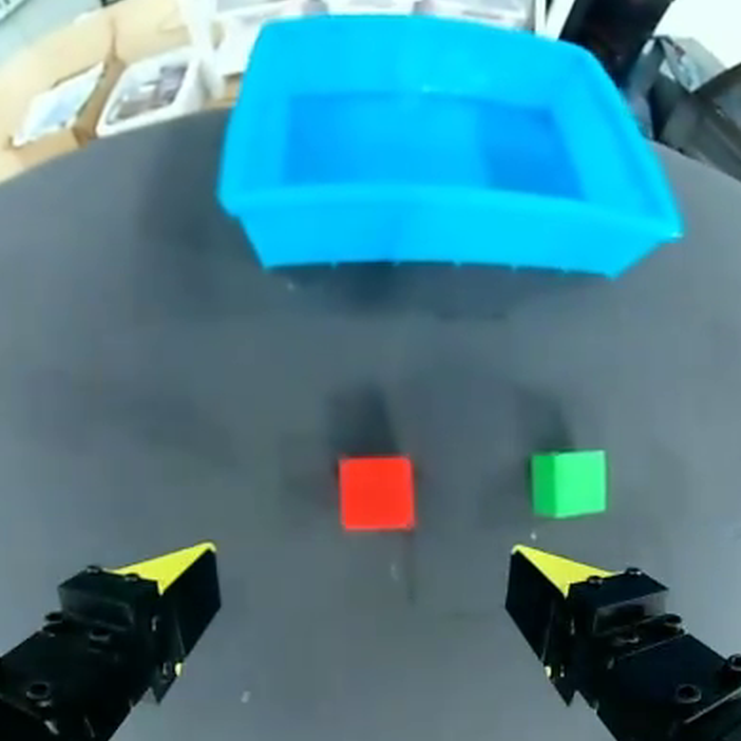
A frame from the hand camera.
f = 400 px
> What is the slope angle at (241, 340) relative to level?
0 degrees
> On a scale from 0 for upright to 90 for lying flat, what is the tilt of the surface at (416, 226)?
3 degrees
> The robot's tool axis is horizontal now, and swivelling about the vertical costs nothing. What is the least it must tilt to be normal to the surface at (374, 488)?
89 degrees
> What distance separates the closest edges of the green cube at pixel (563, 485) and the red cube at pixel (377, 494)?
7 centimeters
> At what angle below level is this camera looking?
77 degrees
